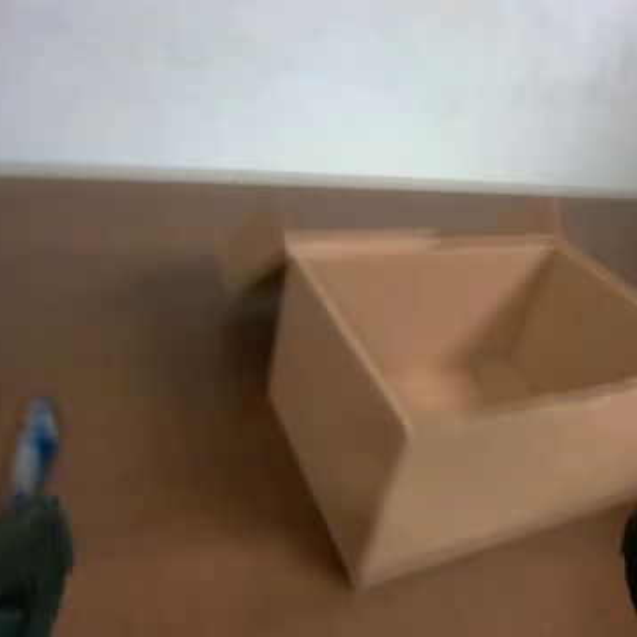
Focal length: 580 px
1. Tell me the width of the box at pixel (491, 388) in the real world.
That'd be about 8.6 inches.
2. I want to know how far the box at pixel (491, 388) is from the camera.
The camera is 15.7 inches from the box at pixel (491, 388).
